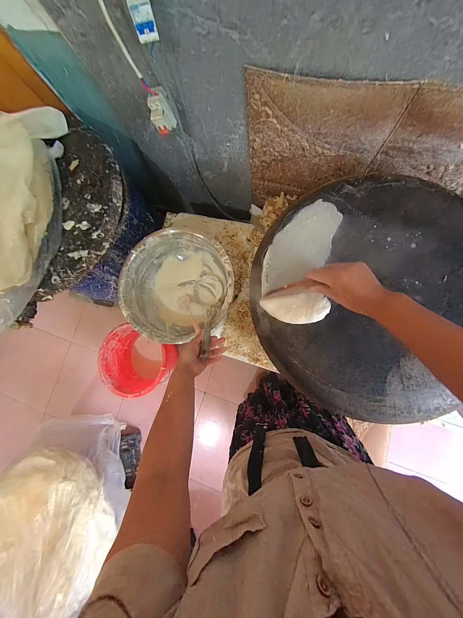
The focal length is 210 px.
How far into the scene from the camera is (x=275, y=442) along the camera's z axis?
1.705ft

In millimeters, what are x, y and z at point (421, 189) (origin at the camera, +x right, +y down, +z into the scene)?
(429, -269, 483)

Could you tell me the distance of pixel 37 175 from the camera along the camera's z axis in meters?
0.60

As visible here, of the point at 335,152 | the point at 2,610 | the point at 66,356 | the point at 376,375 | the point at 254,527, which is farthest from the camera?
the point at 66,356

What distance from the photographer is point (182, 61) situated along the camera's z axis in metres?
0.48

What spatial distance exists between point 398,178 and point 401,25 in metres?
0.24

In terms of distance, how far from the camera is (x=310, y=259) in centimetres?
49.2

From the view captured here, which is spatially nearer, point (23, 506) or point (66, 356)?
point (23, 506)

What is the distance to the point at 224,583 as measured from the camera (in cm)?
19.1

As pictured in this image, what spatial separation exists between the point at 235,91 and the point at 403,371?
73.3 centimetres

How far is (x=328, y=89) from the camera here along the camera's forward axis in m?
0.43

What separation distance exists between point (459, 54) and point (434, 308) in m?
0.42

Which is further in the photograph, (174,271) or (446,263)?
(174,271)

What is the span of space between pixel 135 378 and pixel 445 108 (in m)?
1.66

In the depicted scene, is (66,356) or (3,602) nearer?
(3,602)

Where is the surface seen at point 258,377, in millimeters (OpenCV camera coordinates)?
(157, 403, 1264)

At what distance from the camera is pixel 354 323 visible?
1.492 feet

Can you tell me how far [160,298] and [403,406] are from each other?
791 millimetres

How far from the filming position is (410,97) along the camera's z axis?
0.42 metres

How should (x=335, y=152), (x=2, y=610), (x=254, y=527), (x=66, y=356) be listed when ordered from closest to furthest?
(x=254, y=527) < (x=335, y=152) < (x=2, y=610) < (x=66, y=356)

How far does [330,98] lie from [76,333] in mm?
1840

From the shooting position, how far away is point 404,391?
43.8 cm

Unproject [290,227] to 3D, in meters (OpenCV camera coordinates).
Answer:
(0.140, -0.193, 0.510)
